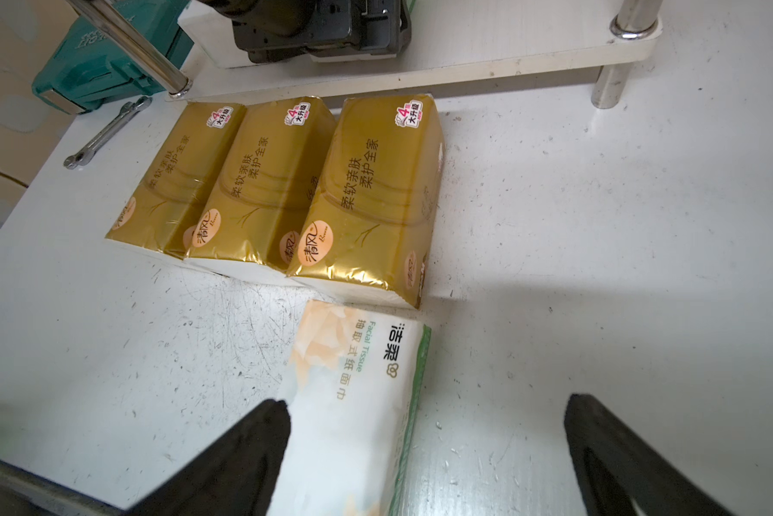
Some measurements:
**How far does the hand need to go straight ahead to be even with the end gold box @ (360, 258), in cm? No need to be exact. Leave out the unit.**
11

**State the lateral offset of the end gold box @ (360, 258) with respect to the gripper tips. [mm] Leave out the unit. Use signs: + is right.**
-42

